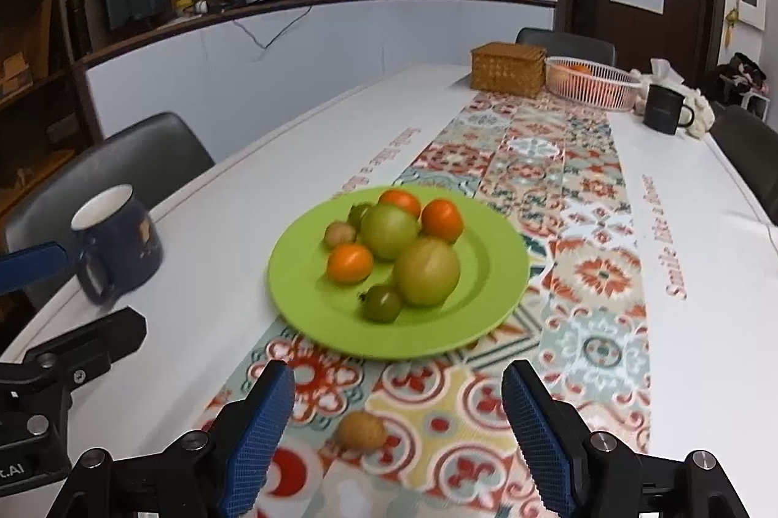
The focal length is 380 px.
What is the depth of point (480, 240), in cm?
33.6
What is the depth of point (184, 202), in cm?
44.9
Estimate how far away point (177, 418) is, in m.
0.216
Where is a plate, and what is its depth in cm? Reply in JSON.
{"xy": [322, 310], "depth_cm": 27.7}
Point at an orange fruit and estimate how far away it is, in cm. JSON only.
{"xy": [349, 262], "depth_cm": 29.0}
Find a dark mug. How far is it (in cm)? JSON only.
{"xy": [121, 251], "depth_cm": 29.0}
